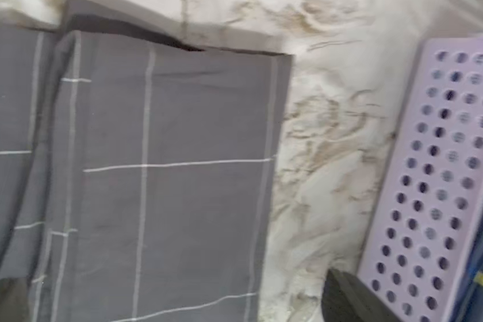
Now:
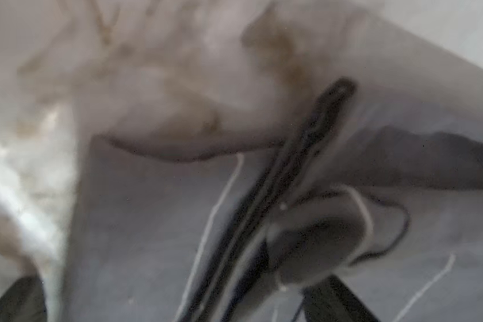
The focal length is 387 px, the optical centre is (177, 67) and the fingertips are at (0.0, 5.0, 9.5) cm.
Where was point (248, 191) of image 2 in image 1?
[48, 48]
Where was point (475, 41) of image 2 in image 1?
out of view
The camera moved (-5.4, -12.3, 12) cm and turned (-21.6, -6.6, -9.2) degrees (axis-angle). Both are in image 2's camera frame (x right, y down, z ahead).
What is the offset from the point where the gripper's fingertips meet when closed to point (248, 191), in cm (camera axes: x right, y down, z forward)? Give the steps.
In image 1: (48, 48)
Lens distortion: small
Corrected for the turn = (48, 48) rotated by (21.6, 6.6, 9.2) degrees = (103, -124)
Disparity in y = -124 - 191 = -315 px
Pixels from centre = -124 - 67 = -191 px
Depth = (focal length · move down - pixels from centre · move ahead) / disparity = (387 · (-12.3) - (-191) · 12) / (-315) = (-4760.1 - (-2292)) / (-315) = -2468.1 / (-315) = 7.8 cm
Right of the camera = (x - centre x) · depth / focal length = (248 - 177) · 7.8 / 387 = 1.4 cm
Down from the camera = (y - centre y) · depth / focal length = (191 - 67) · 7.8 / 387 = 2.5 cm
Offset = (right, down, depth) - fingertips = (1.4, 2.5, 7.8) - (0.0, 5.0, 9.5) = (1.4, -2.5, -1.7) cm
Would the fingertips close on that exact spot? no
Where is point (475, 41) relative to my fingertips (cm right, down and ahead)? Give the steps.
In image 1: out of view, so can't triangulate
Depth by eye ≈ 8.7 cm
Right of the camera = (x - centre x) · depth / focal length = (475 - 177) · 8.7 / 387 = 6.7 cm
Down from the camera = (y - centre y) · depth / focal length = (41 - 67) · 8.7 / 387 = -0.6 cm
Offset = (right, down, depth) - fingertips = (6.7, -0.6, 8.7) - (0.0, 5.0, 9.5) = (6.7, -5.6, -0.8) cm
Would the fingertips close on that exact spot? no
